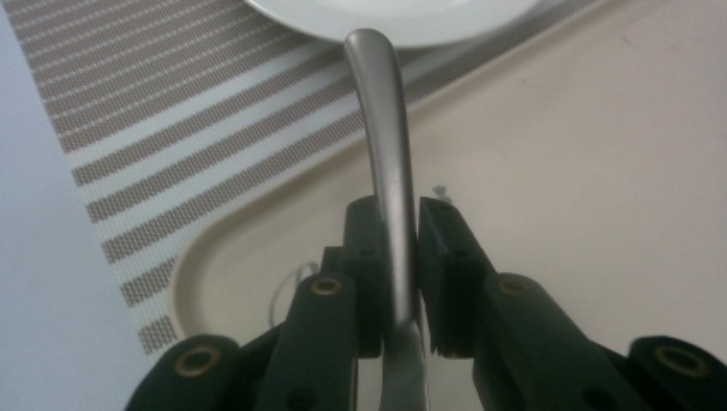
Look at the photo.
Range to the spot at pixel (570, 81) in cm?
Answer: 21.0 centimeters
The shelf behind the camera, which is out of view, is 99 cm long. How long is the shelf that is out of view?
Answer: The shelf is 99 cm long.
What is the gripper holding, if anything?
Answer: The gripper is holding a metal utensil by its handle.
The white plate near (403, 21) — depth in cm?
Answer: 19.1 centimeters
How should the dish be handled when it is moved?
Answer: Lift it gently and keep it level.
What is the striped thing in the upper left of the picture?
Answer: It is a woven placemat with brown and white stripes.
